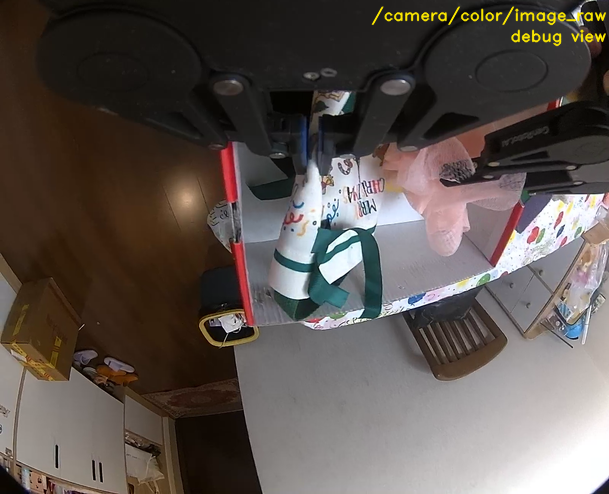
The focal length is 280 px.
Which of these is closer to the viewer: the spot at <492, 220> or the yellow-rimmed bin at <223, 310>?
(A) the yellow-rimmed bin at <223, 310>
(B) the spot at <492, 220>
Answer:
B
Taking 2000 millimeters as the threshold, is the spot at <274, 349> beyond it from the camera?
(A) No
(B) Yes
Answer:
A
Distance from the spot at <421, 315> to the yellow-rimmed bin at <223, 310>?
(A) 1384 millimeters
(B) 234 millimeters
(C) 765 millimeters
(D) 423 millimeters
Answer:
C
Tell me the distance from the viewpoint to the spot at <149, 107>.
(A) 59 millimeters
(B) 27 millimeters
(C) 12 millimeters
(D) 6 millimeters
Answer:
A
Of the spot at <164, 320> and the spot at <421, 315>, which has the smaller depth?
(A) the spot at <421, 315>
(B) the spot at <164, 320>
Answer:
A
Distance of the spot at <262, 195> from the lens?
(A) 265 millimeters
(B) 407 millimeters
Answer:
A
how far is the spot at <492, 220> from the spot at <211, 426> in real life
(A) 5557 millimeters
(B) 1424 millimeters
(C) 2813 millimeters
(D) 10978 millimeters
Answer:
C
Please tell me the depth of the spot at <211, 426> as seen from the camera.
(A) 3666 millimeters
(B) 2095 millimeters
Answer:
B
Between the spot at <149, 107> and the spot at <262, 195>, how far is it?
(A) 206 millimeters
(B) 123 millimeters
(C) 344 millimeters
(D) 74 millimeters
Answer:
A
